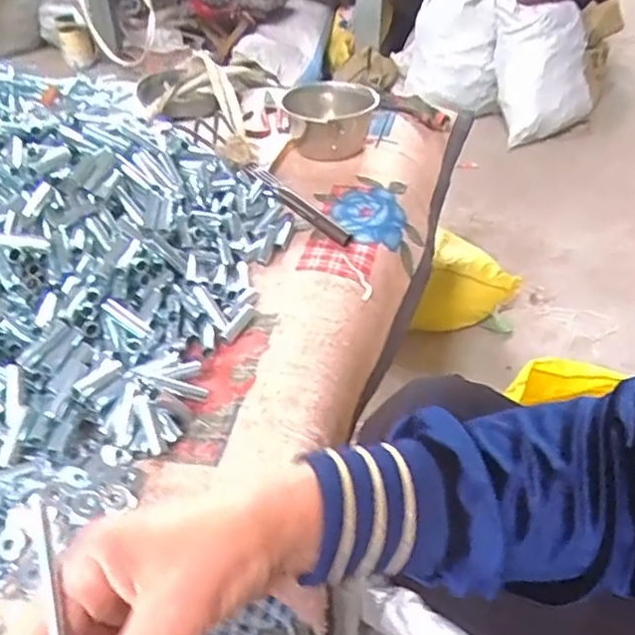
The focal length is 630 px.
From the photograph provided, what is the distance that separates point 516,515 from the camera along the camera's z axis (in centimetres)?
30.8

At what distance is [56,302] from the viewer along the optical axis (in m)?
0.491

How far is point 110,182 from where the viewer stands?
0.556 metres

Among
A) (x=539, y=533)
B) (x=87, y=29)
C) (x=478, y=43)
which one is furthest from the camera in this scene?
(x=87, y=29)

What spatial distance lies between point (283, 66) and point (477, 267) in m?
1.377

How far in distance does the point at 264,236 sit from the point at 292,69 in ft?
6.175

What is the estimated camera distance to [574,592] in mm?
346

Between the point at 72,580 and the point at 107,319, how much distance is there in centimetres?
27.2

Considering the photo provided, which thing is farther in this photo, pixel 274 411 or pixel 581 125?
pixel 581 125

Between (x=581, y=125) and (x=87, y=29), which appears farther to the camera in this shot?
(x=87, y=29)

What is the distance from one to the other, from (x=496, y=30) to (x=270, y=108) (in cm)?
151.9

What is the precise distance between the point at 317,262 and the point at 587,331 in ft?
3.075

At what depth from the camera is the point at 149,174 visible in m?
0.596

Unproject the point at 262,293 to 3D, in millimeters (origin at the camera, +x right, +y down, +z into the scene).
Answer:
(-50, -22, 574)

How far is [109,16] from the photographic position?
8.416ft

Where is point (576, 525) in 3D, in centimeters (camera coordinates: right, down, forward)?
(13.1, 10.5, 31.8)

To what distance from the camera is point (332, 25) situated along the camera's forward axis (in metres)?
2.438

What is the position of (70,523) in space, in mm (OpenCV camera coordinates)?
(-152, 126, 388)

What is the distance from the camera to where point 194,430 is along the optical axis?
1.481 feet

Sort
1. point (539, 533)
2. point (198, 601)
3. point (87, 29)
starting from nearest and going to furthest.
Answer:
1. point (198, 601)
2. point (539, 533)
3. point (87, 29)

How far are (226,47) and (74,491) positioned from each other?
229.1 centimetres

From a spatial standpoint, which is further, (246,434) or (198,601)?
(246,434)

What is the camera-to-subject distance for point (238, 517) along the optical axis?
263 mm
